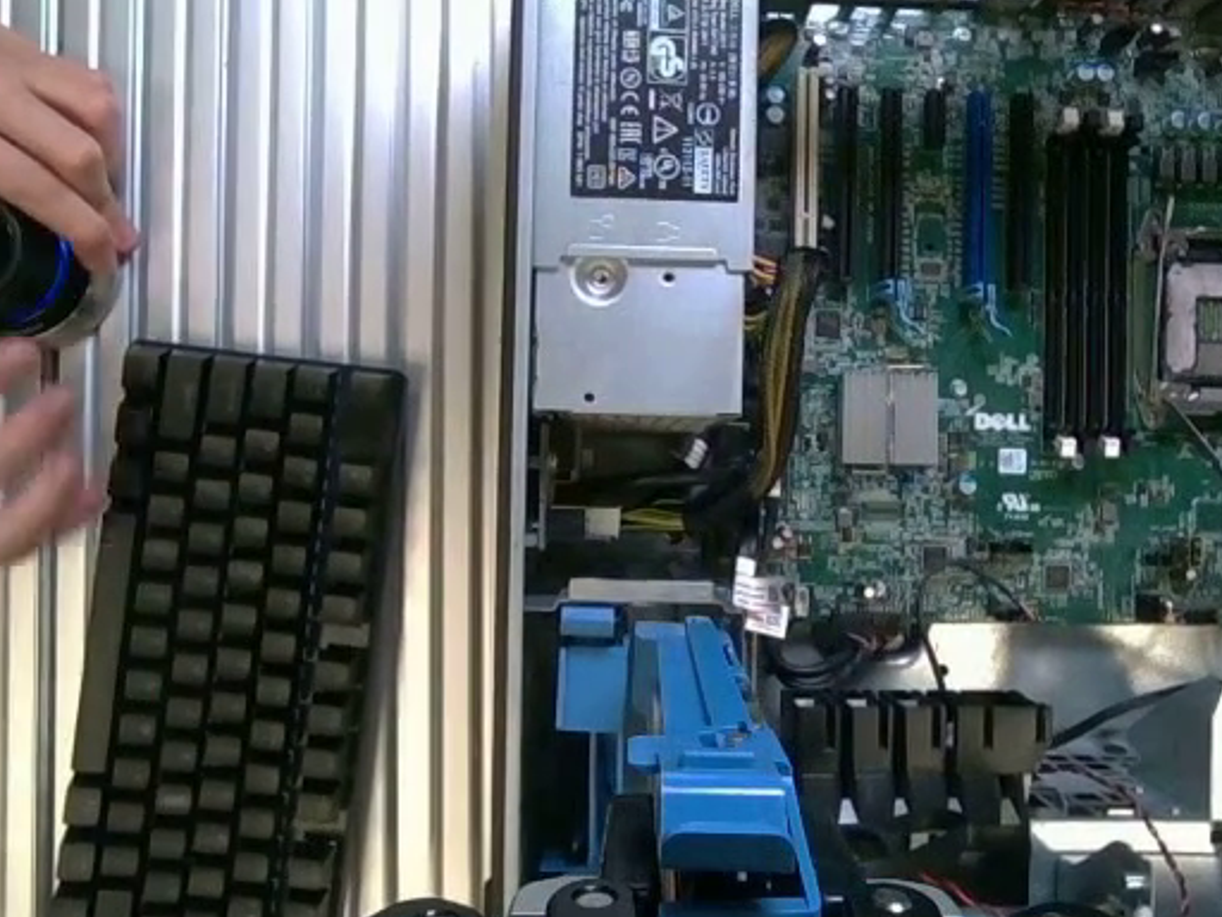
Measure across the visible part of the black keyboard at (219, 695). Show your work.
True size: about 12.0 cm
Opposite edges: (85, 677), (359, 715)
Size in the image = sqrt((359 - 85)^2 + (715 - 677)^2) = 277 px
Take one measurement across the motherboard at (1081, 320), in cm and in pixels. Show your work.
True size: about 28.7 cm
Opposite edges: (1081, 10), (1081, 619)
Size in the image = 619 - 10 = 609 px
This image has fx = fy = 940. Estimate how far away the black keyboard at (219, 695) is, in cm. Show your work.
Distance from the camera = focal length * true size / size in the image = 940 * 12.0 / 277 = 40.7 cm
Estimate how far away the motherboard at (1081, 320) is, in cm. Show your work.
Distance from the camera = focal length * true size / size in the image = 940 * 28.7 / 609 = 44.3 cm
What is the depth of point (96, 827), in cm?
41.2
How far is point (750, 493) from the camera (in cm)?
35.8
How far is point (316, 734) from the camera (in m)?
0.41
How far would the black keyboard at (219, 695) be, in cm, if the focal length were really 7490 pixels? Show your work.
Distance from the camera = focal length * true size / size in the image = 7490 * 12.0 / 277 = 324.5 cm
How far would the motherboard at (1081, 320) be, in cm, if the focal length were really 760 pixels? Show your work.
Distance from the camera = focal length * true size / size in the image = 760 * 28.7 / 609 = 35.8 cm
